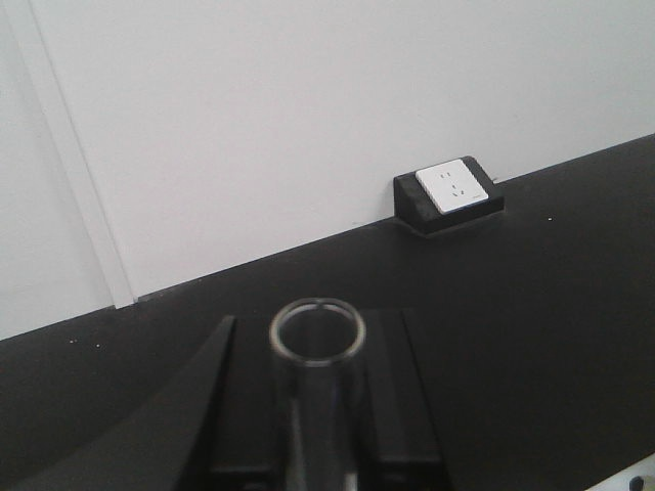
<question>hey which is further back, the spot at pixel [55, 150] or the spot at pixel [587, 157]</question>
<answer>the spot at pixel [587, 157]</answer>
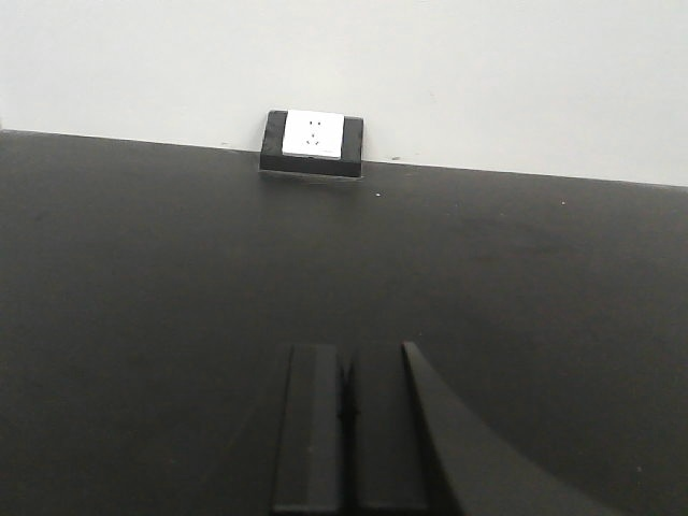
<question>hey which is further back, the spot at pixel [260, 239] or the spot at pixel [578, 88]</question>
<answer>the spot at pixel [578, 88]</answer>
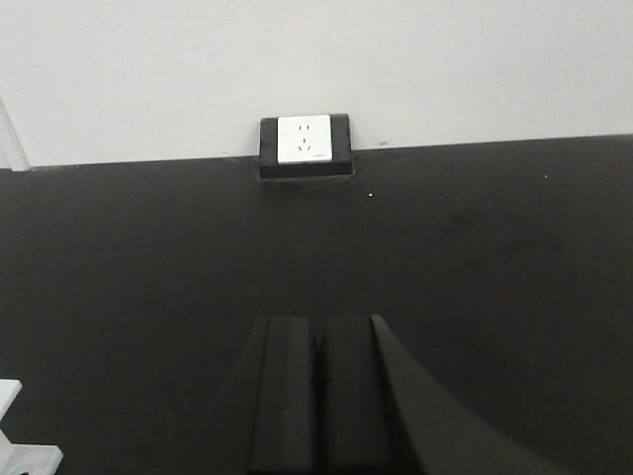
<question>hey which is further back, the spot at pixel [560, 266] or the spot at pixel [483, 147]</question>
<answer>the spot at pixel [483, 147]</answer>
